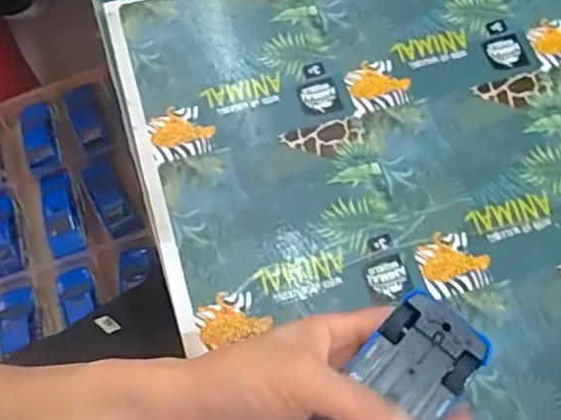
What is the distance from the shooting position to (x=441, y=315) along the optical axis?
0.33 meters

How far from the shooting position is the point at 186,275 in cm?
41.0

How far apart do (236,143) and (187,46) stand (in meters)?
0.09

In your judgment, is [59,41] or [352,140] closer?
[352,140]

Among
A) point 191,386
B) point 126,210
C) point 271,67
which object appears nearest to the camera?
point 191,386

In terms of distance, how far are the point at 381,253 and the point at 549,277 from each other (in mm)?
108

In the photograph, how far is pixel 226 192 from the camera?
16.88 inches

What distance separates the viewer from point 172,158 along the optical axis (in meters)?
0.44

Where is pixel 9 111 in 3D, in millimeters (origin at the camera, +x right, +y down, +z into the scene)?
(-426, -154, 1008)

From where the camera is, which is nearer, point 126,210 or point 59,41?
point 126,210

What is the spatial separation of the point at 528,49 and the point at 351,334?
272mm

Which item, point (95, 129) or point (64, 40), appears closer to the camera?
point (95, 129)

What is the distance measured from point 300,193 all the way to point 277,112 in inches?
2.55

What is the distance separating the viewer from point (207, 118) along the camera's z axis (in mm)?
454

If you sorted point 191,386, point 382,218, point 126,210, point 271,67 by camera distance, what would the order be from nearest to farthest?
point 191,386 < point 382,218 < point 271,67 < point 126,210

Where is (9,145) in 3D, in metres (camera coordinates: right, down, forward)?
(-0.428, -0.102, 1.013)

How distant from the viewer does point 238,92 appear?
18.09 inches

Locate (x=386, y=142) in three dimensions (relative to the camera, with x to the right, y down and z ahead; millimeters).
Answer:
(74, -47, 447)

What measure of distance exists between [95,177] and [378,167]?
593 mm

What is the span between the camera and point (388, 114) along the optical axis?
0.45 m

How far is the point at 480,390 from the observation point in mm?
381

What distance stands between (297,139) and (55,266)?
545mm

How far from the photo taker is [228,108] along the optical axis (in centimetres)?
45.5
